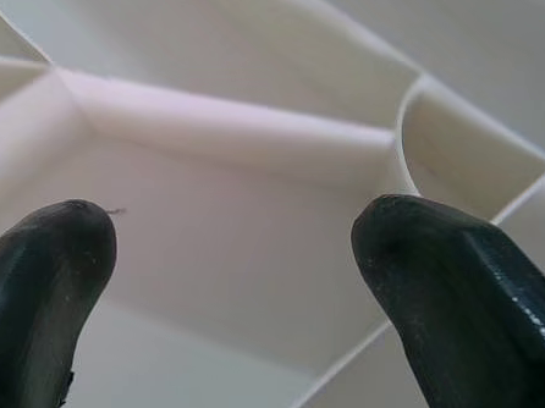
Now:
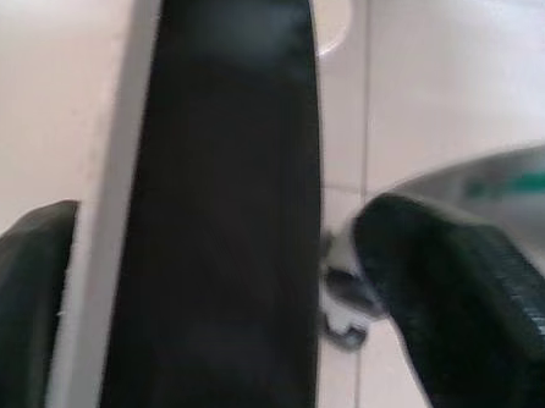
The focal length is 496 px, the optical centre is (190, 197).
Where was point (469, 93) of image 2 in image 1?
out of view
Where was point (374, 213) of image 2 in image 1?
on the gripper
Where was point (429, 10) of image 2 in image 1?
out of view
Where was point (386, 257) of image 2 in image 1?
on the gripper
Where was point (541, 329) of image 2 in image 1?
on the gripper
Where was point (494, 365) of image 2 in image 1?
on the gripper
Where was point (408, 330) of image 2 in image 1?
on the gripper
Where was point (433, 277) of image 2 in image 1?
on the gripper
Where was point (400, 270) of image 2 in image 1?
on the gripper
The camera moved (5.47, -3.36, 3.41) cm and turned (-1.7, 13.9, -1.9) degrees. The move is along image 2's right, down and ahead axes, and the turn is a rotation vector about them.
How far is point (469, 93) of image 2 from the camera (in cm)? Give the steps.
Same point in image 1: out of view, so can't triangulate
Depth by eye ≈ 84.1 cm
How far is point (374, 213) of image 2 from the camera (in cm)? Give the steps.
Same point in image 1: it moves with the camera, so can't triangulate
Depth by eye ≈ 9.5 cm
